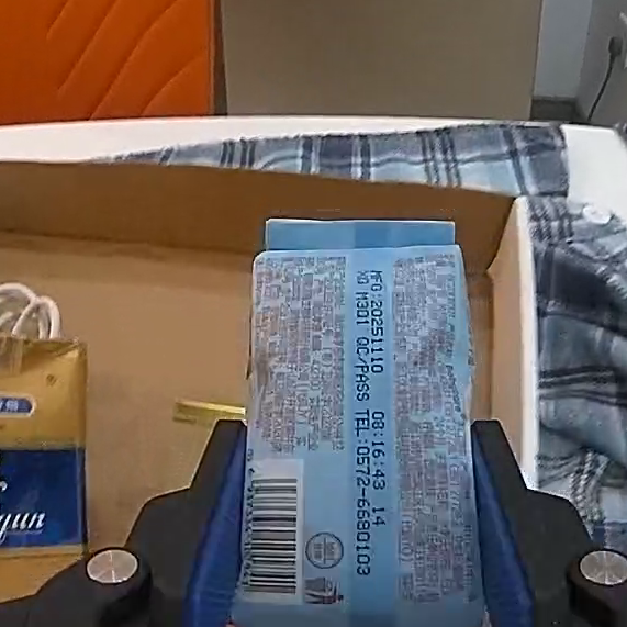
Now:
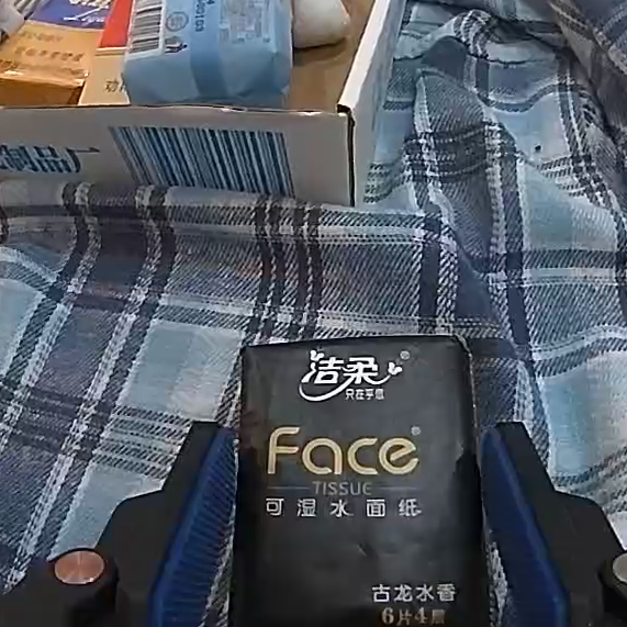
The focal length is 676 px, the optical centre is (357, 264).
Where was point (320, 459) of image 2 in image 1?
out of view
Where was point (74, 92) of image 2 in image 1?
hidden
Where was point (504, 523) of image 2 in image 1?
on the gripper
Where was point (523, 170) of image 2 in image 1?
out of view
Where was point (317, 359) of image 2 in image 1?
out of view
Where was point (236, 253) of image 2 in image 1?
out of view
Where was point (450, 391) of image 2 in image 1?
out of view
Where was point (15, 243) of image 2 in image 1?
out of view
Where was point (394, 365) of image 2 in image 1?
out of view
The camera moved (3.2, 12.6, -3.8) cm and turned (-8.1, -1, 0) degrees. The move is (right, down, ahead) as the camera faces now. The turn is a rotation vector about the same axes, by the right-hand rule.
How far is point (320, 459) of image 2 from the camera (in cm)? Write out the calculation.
Same point in image 1: out of view, so can't triangulate
Depth by eye ≈ 11.9 cm
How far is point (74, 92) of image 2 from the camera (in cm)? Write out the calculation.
Same point in image 1: hidden, so can't triangulate
Depth by eye ≈ 20.5 cm
